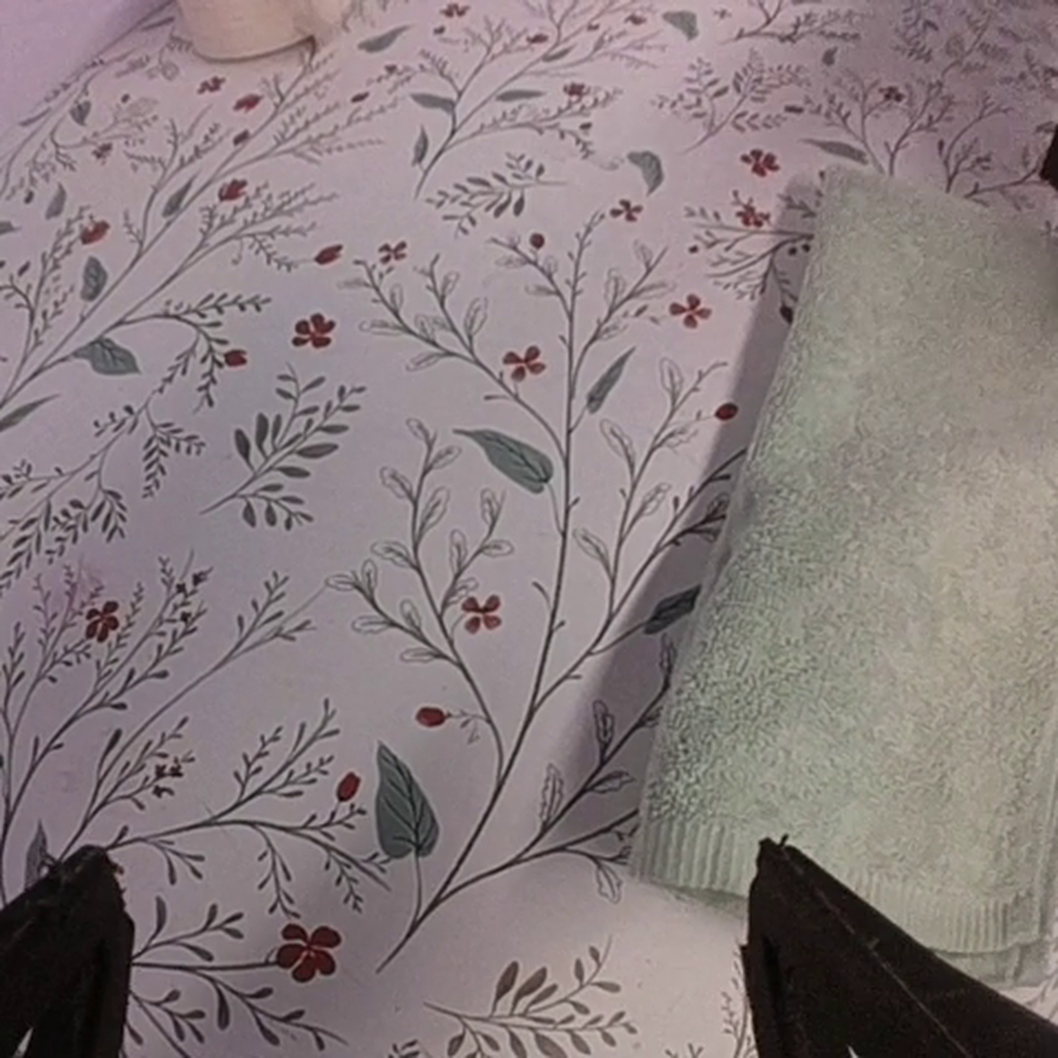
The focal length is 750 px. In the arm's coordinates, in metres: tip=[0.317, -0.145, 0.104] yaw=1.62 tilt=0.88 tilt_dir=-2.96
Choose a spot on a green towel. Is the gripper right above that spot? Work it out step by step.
Green towel: pixel (878, 699)
Where the gripper would land: (499, 868)
Offset right in the image: about 0.098 m
Offset up in the image: about 0.033 m
Image right, in the arm's axes = (cos(yaw), sin(yaw)) = (cos(1.62), sin(1.62)) = (-0.049, 0.999)
Image up, in the arm's axes = (-sin(yaw), cos(yaw)) = (-0.999, -0.049)
Move = offset right * image right + offset up * image up = 0.098 * (-0.049, 0.999) + 0.033 * (-0.999, -0.049) = (-0.038, 0.096) m
New position = tip + move = (0.317, -0.145) + (-0.038, 0.096) = (0.279, -0.049) m
Distance to move = sqrt((-0.038)^2 + 0.096^2) = 0.103 m
Lined up (within 0.02 m)? 0.103 >= 0.02, so no
